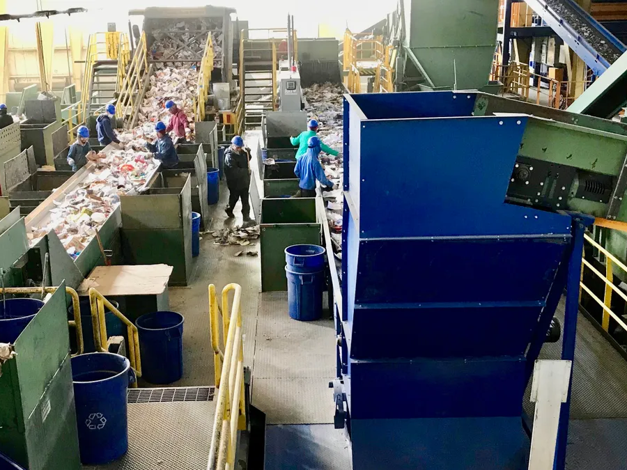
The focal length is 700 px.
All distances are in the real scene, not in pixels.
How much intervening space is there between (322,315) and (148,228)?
2573mm

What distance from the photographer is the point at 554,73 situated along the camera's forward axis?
2208cm

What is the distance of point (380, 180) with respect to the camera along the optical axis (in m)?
4.11

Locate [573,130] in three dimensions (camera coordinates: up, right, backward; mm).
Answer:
(599, 1486, -4045)

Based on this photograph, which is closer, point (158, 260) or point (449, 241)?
point (449, 241)

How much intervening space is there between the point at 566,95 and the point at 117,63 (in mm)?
12577

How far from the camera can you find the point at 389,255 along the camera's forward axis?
426 cm

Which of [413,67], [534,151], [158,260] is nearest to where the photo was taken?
[534,151]

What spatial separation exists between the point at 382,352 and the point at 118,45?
47.3 ft

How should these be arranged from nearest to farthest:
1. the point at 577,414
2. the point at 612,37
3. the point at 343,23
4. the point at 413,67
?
the point at 577,414 → the point at 612,37 → the point at 413,67 → the point at 343,23

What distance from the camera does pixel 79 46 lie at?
31.1m

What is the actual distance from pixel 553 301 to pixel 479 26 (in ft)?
36.5

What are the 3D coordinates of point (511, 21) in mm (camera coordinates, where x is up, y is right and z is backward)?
(6747, 6223, -22194)

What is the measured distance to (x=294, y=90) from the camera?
14.5 metres

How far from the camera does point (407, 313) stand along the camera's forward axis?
15.0 feet

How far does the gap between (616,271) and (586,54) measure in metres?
4.02

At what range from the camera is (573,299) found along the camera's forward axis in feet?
14.5

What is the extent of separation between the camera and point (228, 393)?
453 cm

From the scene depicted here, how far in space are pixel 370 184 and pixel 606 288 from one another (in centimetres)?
404

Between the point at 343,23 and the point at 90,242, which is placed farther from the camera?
the point at 343,23

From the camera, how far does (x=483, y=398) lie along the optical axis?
510 centimetres

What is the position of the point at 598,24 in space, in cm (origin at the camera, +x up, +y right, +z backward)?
(348, 470, -1169)

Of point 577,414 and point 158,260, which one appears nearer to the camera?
point 577,414
